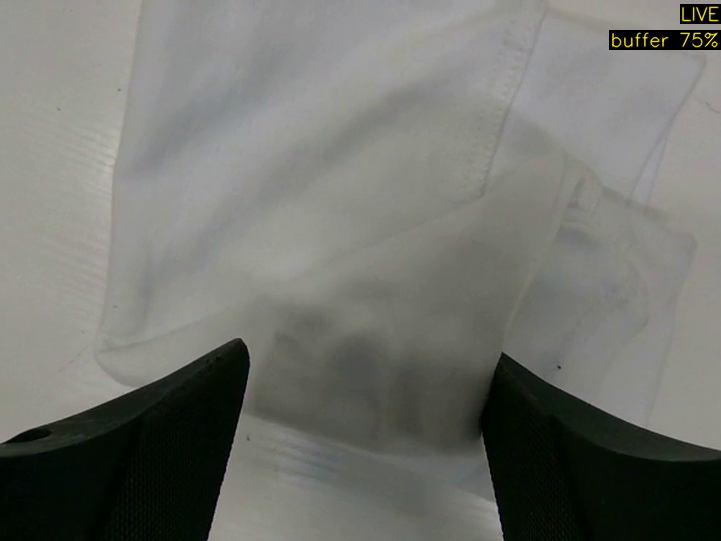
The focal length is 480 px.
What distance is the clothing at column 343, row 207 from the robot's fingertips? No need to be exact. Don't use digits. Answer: six centimetres
